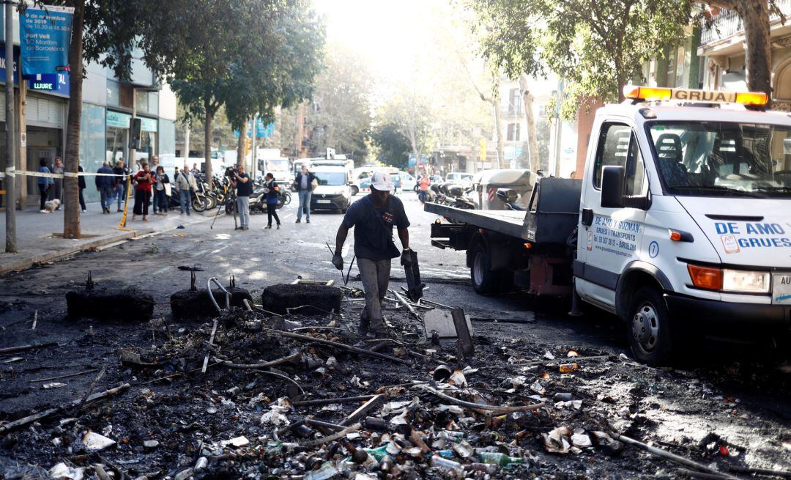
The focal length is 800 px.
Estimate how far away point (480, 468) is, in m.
4.684
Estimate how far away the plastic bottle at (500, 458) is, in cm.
482.4
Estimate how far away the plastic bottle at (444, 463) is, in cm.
473.4
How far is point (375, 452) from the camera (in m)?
4.891
